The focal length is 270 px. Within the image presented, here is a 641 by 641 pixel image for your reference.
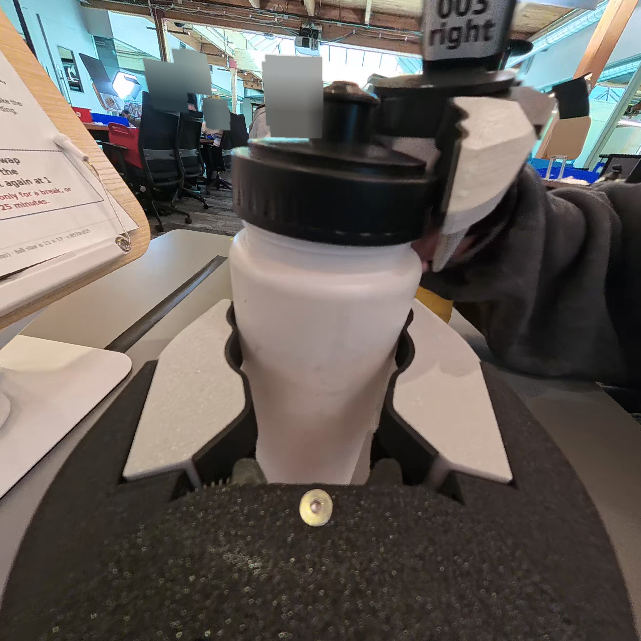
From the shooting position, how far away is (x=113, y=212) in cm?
22.8

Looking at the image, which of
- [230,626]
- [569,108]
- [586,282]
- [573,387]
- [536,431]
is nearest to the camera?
[230,626]

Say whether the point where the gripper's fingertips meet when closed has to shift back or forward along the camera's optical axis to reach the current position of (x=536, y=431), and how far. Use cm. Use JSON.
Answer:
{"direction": "back", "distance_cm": 7.7}

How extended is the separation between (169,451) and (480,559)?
64mm

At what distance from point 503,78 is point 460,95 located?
0.020 meters

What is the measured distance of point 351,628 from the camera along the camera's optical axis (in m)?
0.037

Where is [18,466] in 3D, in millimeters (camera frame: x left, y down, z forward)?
(210, 101, 186)

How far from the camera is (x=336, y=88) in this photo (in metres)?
0.070

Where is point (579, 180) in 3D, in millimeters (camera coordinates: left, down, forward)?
(-2003, -1081, 2080)

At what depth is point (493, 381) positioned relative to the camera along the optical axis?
0.262 ft

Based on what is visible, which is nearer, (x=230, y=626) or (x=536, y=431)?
(x=230, y=626)

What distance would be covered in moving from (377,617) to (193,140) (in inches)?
155.32

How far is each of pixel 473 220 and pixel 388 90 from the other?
109mm

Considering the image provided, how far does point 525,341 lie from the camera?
323 millimetres

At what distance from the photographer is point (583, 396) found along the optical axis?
32.7cm

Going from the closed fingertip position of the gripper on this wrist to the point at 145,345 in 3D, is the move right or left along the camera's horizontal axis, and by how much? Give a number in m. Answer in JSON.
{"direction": "left", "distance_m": 0.198}

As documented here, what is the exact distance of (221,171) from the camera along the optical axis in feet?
13.901

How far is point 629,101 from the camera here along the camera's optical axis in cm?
345.8

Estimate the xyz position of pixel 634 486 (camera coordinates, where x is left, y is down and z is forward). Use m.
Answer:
(-0.275, 0.145, 0.235)

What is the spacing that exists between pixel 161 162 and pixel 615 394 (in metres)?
3.171

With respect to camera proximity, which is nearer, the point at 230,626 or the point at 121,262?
the point at 230,626

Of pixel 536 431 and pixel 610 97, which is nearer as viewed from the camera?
pixel 536 431

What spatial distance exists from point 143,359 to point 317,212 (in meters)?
0.302

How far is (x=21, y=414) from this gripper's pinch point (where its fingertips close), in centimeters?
26.6

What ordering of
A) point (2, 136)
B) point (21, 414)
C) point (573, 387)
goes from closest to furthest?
point (2, 136), point (21, 414), point (573, 387)

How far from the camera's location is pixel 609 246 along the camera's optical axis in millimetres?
260

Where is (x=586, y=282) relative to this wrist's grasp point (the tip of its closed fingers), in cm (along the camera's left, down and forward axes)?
(-27.1, -2.9, 13.0)
